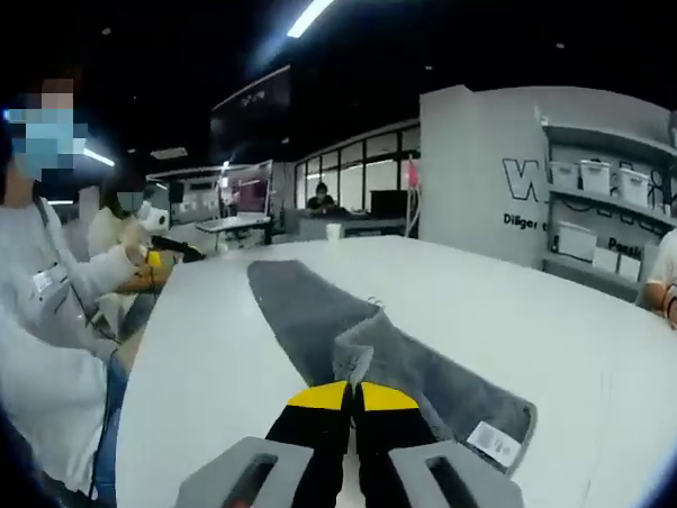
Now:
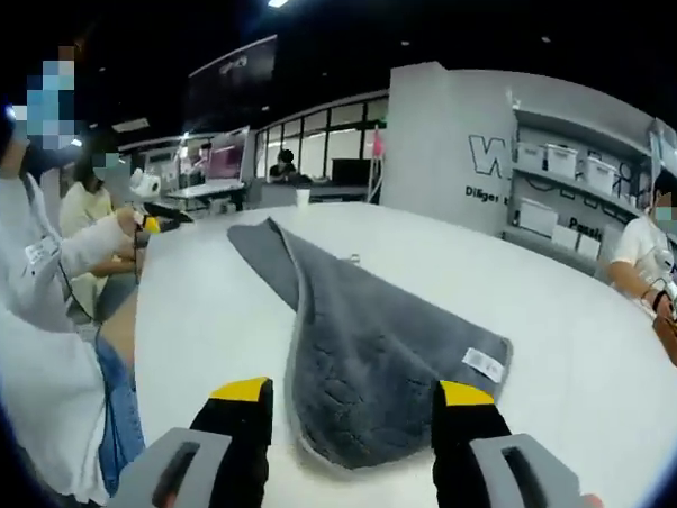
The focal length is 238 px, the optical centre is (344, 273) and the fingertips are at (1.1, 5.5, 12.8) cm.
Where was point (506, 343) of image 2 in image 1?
[530, 410]
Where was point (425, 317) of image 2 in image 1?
[439, 382]
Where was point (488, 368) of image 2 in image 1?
[499, 449]
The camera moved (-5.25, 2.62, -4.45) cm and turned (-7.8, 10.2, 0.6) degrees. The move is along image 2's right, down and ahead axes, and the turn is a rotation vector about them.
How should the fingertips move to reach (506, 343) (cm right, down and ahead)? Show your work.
In image 1: (530, 410)
Lens distortion: too large to triangulate
Depth by eye ≈ 25.6 cm
Right of the camera ≈ 21.8 cm
Down from the camera ≈ 9.4 cm
From the fingertips = (right, down, depth) - fingertips = (21.8, 9.4, 25.6) - (1.1, 5.5, 12.8) = (20.7, 3.9, 12.8) cm
If I closed now, would that point be between the fingertips? no
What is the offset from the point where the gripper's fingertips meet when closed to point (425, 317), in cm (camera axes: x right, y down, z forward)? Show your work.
In image 1: (439, 382)
Lens distortion: too large to triangulate
Depth by eye ≈ 31.6 cm
Right of the camera ≈ 11.4 cm
Down from the camera ≈ 6.2 cm
From the fingertips = (right, down, depth) - fingertips = (11.4, 6.2, 31.6) - (1.1, 5.5, 12.8) = (10.3, 0.7, 18.8) cm
If I closed now, would that point be between the fingertips? no
